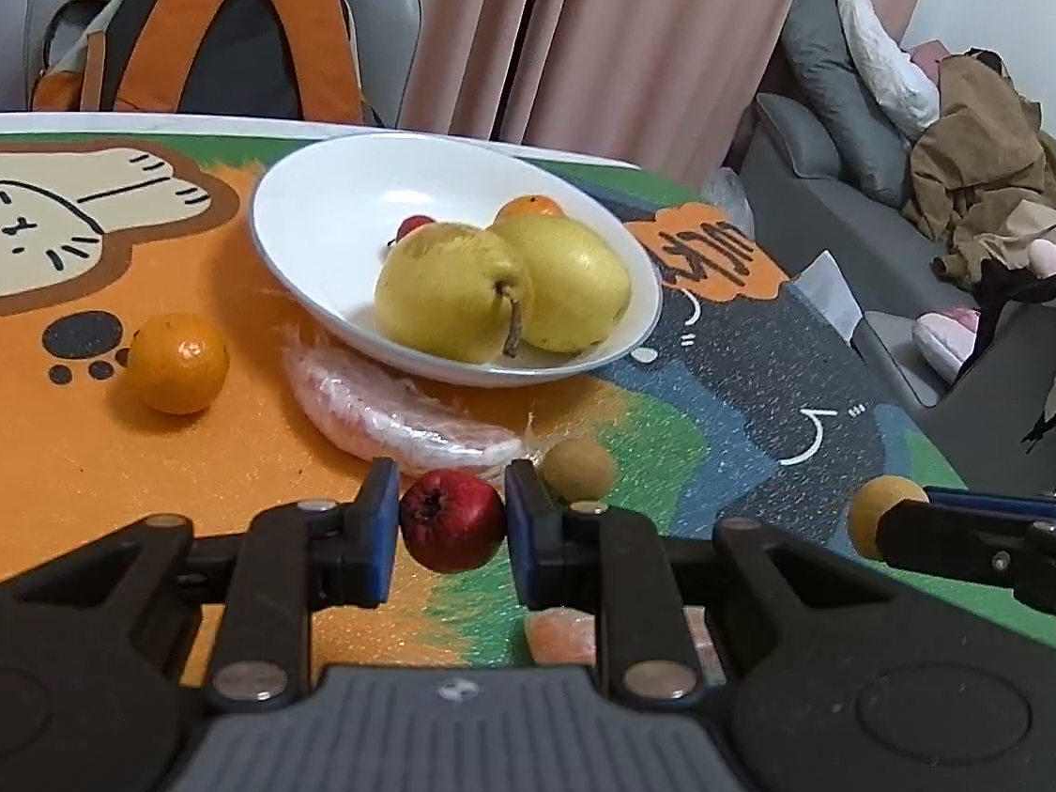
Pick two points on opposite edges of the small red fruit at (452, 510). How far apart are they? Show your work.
Real size ≈ 1.9 cm
Edges: (452, 469), (452, 572)
Size in pixels = 572 − 469 = 103 px
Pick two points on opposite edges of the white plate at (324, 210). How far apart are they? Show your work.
Real size ≈ 20.0 cm
Edges: (256, 186), (645, 337)
Size in pixels = √((645 − 256)² + (337 − 186)²) = 417 px
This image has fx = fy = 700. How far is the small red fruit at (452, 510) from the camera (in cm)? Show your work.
Depth = focal length × real size ÷ size in pixels = 700 × 1.9 ÷ 103 = 12.9 cm
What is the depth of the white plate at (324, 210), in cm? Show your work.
Depth = focal length × real size ÷ size in pixels = 700 × 20.0 ÷ 417 = 33.6 cm
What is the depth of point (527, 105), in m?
1.738
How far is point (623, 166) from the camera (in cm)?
58.3
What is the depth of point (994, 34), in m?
1.904
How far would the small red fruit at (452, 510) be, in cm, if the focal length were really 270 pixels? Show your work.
Depth = focal length × real size ÷ size in pixels = 270 × 1.9 ÷ 103 = 5.0 cm
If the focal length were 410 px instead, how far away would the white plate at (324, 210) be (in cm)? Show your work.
Depth = focal length × real size ÷ size in pixels = 410 × 20.0 ÷ 417 = 19.7 cm
